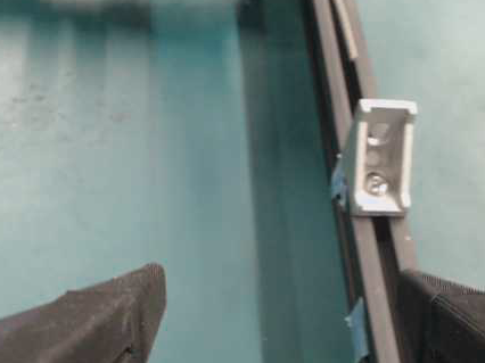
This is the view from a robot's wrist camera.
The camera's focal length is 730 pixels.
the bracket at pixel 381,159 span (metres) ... 0.04
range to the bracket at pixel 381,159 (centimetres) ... 25
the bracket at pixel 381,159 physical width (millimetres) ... 26
